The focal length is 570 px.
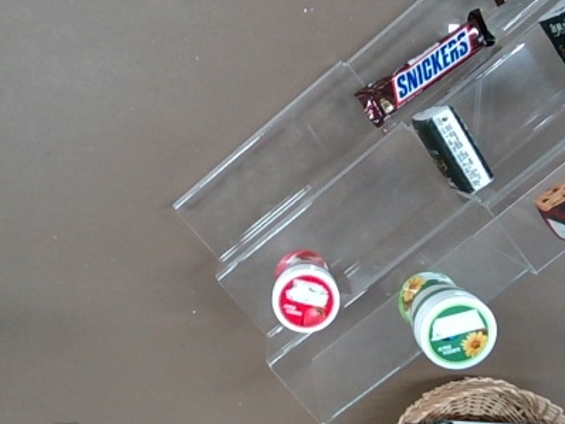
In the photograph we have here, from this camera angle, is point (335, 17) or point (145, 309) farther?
point (145, 309)

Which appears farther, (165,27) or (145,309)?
(145,309)

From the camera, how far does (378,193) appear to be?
0.601 metres

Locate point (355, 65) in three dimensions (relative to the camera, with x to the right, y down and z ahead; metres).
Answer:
(0.074, -0.148, 0.576)

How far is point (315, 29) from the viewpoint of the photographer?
573 mm

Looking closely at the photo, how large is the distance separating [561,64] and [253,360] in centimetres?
44.5

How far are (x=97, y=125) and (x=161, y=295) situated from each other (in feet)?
0.629

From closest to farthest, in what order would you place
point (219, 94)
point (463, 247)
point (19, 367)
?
point (463, 247), point (219, 94), point (19, 367)

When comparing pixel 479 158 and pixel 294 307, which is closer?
pixel 294 307

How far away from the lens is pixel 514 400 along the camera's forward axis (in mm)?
603

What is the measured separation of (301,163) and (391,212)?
109 millimetres

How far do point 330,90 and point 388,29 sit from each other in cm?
8.2

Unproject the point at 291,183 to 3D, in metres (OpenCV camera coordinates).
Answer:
(0.010, -0.029, 0.595)

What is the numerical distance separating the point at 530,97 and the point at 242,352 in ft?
1.335

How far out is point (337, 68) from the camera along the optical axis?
0.576 metres

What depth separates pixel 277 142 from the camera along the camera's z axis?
1.925 feet

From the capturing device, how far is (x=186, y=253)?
0.607 metres

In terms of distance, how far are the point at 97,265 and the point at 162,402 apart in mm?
172

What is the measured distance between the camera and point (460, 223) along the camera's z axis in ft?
1.906

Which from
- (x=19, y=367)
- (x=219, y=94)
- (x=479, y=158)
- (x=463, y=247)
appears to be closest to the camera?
(x=479, y=158)

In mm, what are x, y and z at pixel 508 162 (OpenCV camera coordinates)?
(232, -51, 581)

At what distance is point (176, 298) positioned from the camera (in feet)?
2.011

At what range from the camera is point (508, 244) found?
0.523 meters
